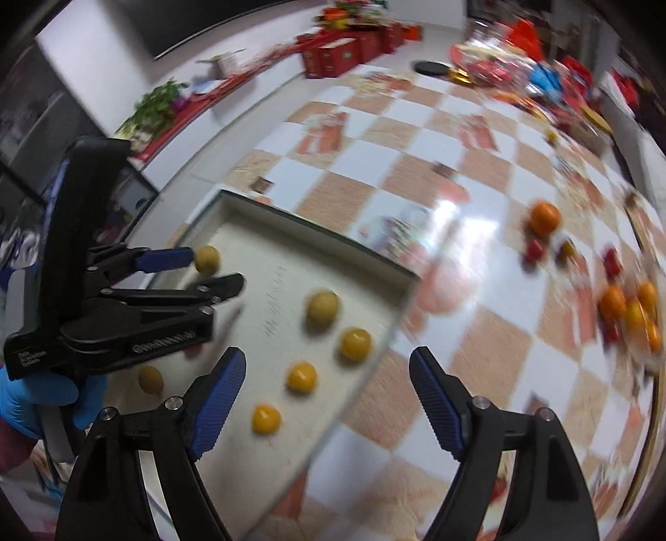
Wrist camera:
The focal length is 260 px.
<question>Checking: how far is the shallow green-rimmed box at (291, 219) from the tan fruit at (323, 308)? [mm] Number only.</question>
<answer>81</answer>
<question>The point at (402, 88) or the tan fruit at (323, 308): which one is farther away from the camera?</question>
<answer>point at (402, 88)</answer>
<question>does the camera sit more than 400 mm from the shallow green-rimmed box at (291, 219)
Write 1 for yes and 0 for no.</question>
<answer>0</answer>
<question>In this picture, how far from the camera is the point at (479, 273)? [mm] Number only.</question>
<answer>187</answer>
